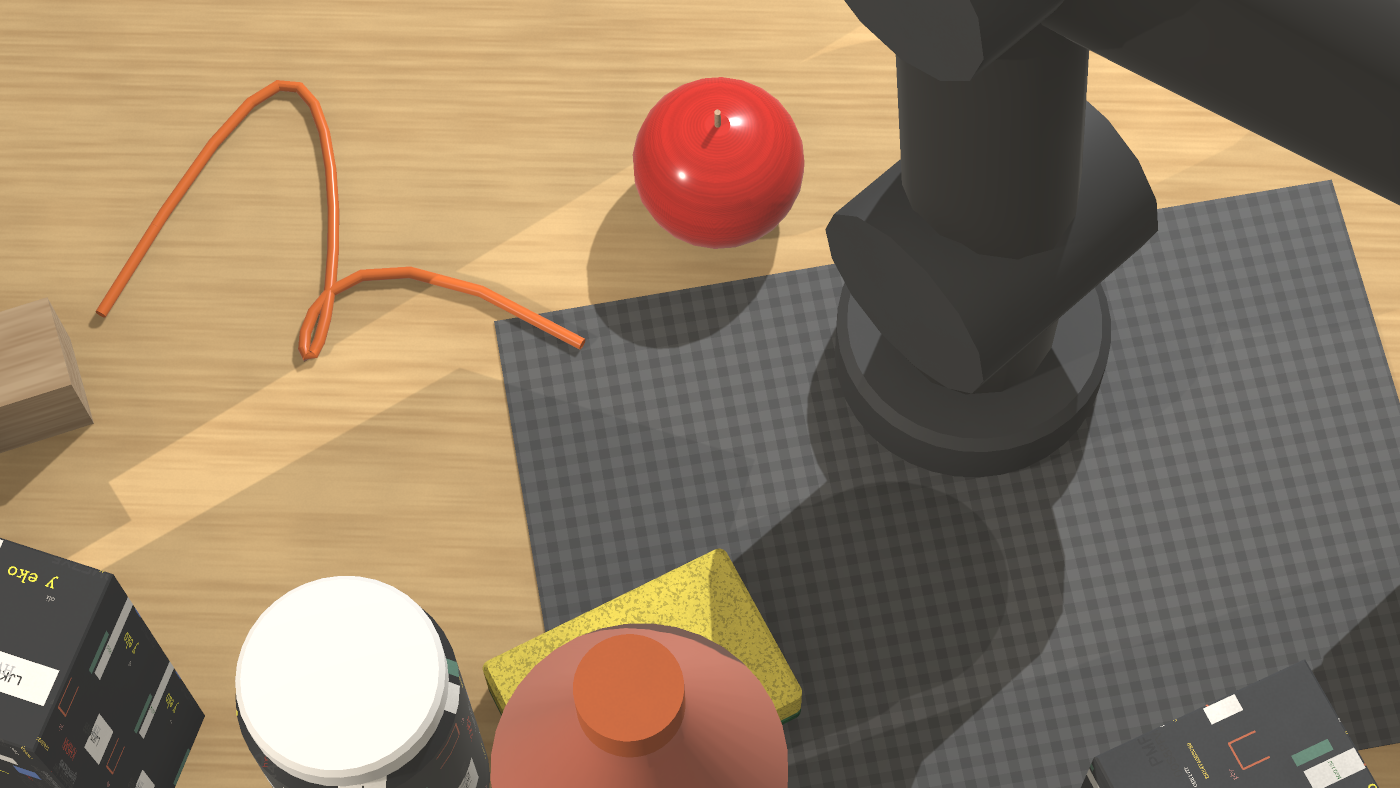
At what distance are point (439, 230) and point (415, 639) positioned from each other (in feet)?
0.88

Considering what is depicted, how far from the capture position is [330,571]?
1.08m

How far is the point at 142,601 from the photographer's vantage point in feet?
3.52

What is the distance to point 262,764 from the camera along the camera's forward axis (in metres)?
0.92

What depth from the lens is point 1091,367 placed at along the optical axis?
1066 mm

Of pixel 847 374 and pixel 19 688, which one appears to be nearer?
pixel 19 688

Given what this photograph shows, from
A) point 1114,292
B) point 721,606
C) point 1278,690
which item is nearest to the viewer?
point 1278,690

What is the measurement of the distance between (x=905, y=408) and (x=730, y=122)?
0.13 m

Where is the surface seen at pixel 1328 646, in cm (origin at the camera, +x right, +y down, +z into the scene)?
(24.4, 9.8, 105.6)

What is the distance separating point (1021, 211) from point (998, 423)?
14.6cm

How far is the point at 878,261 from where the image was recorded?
3.216 feet

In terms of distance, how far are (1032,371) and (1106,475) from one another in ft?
0.19

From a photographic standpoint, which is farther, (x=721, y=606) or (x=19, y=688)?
(x=721, y=606)

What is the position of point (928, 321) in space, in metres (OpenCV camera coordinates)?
(0.082, -0.026, 0.980)

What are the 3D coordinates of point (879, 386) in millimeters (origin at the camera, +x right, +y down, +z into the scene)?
(70, -3, 1064)

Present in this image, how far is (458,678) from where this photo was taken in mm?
927

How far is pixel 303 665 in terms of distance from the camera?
90.9 centimetres

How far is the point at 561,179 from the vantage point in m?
1.14

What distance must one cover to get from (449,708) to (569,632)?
0.12 meters

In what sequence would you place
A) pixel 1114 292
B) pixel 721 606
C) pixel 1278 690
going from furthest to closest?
pixel 1114 292, pixel 721 606, pixel 1278 690

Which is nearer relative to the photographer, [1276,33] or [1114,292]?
[1276,33]

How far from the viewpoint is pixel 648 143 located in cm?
108.9

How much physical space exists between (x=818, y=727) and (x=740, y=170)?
8.68 inches
